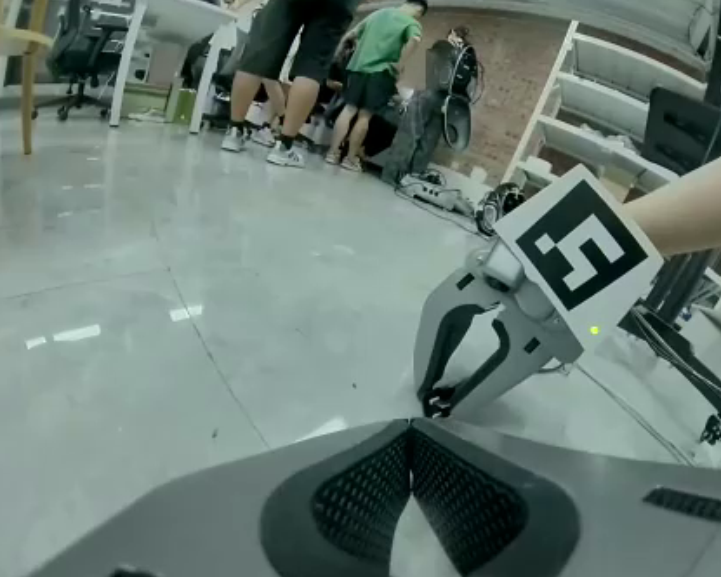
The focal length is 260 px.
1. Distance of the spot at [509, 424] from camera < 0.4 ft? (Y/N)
N
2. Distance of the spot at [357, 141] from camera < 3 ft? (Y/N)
N
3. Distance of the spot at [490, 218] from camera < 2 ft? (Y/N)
N
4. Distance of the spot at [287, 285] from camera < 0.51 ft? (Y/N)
N
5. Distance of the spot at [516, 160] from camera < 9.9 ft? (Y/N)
Y
